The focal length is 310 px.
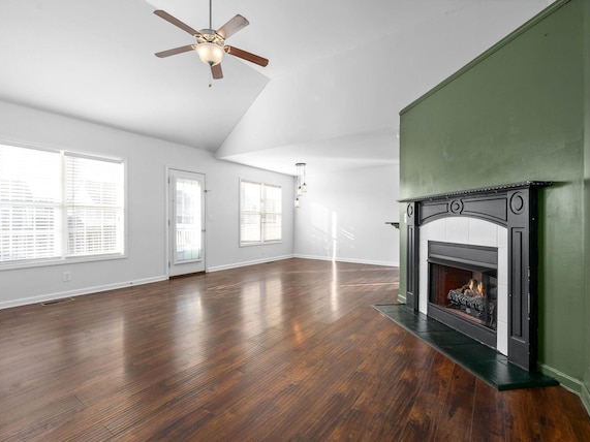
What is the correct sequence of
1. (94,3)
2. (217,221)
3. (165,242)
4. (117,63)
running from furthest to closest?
(217,221) > (165,242) > (117,63) > (94,3)

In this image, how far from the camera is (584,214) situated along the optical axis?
2.03 m

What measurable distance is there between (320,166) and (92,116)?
16.2 ft

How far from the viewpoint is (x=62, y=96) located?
423cm

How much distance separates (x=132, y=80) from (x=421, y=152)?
412 centimetres

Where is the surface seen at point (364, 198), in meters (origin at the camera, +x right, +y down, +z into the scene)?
(1.82, -0.58, 8.06)

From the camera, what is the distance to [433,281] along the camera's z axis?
3.57 m

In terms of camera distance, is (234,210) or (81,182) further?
(234,210)

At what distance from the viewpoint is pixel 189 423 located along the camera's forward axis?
1728 mm

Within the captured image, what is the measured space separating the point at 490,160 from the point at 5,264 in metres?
5.91

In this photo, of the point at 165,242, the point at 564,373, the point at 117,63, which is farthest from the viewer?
the point at 165,242

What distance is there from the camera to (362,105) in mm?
4649

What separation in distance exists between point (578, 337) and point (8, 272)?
614 cm

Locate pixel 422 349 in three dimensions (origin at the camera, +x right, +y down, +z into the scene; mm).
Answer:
(1142, 1157, 2762)

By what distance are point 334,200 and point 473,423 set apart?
23.2ft

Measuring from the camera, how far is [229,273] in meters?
6.79

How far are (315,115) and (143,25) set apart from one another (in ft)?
8.93

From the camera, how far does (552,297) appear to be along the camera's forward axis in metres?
2.25

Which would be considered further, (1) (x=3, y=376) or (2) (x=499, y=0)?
(2) (x=499, y=0)

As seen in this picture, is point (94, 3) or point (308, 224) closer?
point (94, 3)

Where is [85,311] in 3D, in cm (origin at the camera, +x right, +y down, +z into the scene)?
(-273, 118, 393)

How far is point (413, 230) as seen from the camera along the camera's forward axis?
3.83m

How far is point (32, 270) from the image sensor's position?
431cm
